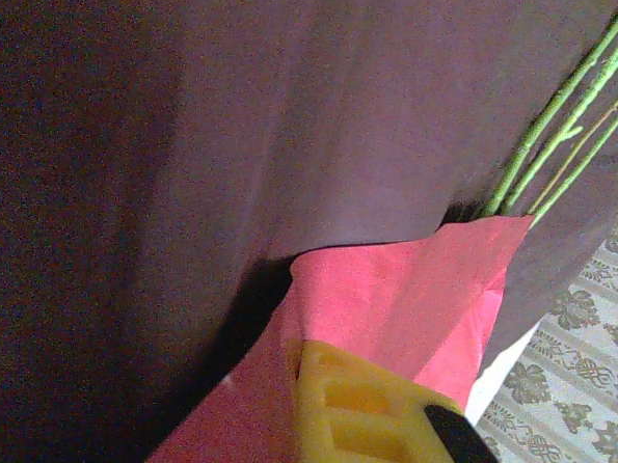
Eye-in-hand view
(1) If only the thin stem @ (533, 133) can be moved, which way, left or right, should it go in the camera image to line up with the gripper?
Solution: left
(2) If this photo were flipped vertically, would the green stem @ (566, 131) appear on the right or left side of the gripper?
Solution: right
